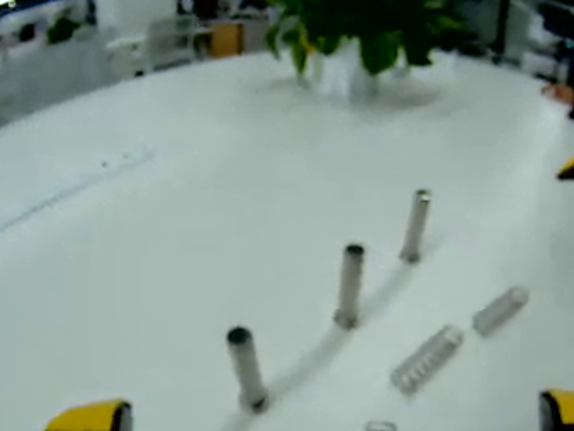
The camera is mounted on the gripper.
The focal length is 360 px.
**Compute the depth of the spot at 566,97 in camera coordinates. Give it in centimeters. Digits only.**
89.6

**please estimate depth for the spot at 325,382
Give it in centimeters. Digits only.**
18.3

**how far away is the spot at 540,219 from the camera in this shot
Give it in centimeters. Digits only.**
31.6

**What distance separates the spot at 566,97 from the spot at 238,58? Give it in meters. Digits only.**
1.124

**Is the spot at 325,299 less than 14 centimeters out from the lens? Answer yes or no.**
no

